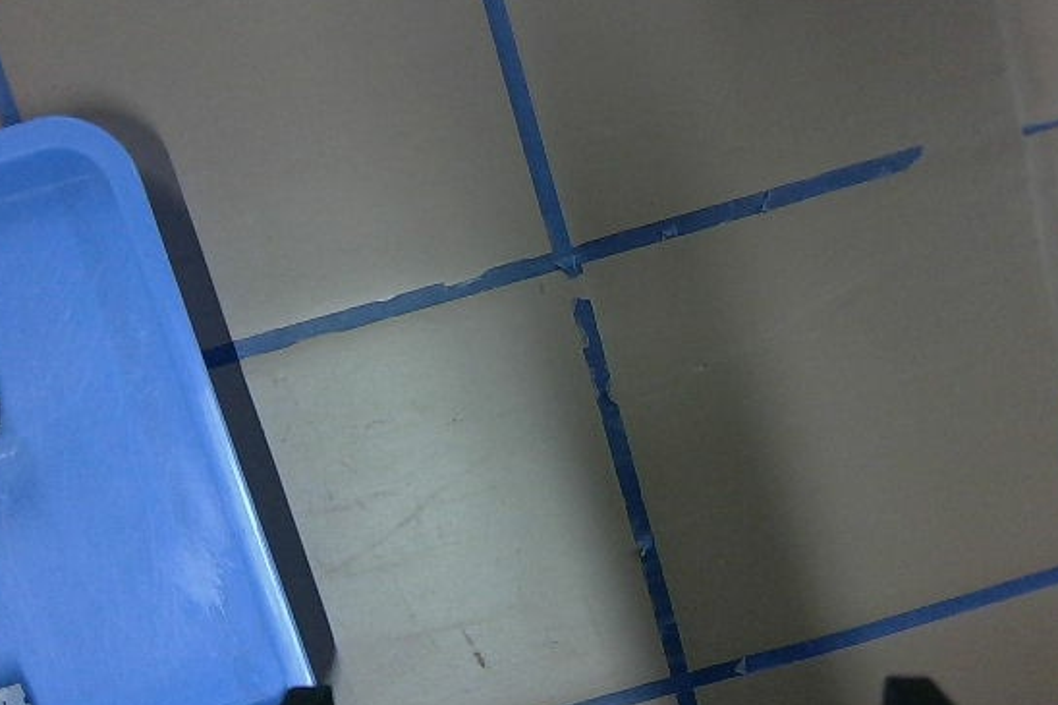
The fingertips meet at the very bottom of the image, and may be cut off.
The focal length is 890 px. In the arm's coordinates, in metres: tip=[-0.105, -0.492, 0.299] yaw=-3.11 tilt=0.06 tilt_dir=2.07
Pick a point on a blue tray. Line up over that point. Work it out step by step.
Blue tray: at (99, 566)
Spot straight below the gripper: (541, 397)
Offset right in the picture ≈ -0.232 m
Offset up in the picture ≈ -0.086 m
Picture right, in the arm's axes = (cos(yaw), sin(yaw)) = (cos(-3.11), sin(-3.11)) = (-1.000, -0.032)
Picture up, in the arm's axes = (-sin(yaw), cos(yaw)) = (0.032, -1.000)
Move = offset right * picture right + offset up * picture up = -0.232 * (-1.000, -0.032) + (-0.086) * (0.032, -1.000) = (0.229, 0.093) m
Target = tip + move = (-0.105, -0.492) + (0.229, 0.093) = (0.124, -0.399) m
Length of the move = sqrt(0.229^2 + 0.093^2) = 0.247 m
Lined up before the move (within 0.02 m)? 0.247 >= 0.02, so no
